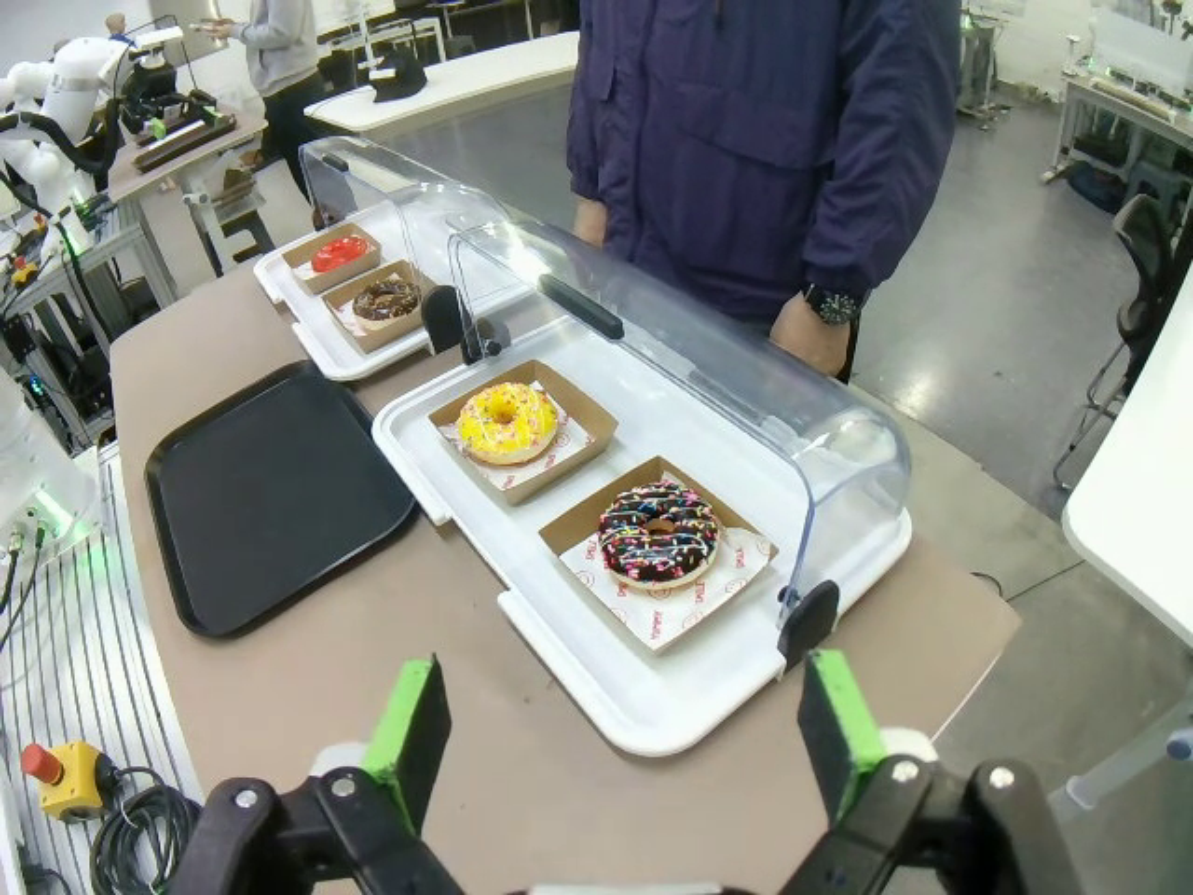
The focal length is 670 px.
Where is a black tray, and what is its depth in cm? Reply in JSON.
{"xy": [274, 489], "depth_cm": 64.3}
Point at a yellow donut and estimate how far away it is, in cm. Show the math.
Location: (507, 420)
Endpoints: (461, 437), (555, 411)
Apparent size = √((555 - 461)² + (437 - 411)²) = 98 px
Actual size ≈ 9.0 cm
Depth = focal length × actual size / apparent size = 670 × 9.0 / 98 = 61.5 cm
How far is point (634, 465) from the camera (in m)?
0.610
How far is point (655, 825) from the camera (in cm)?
39.1
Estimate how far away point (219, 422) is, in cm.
73.7
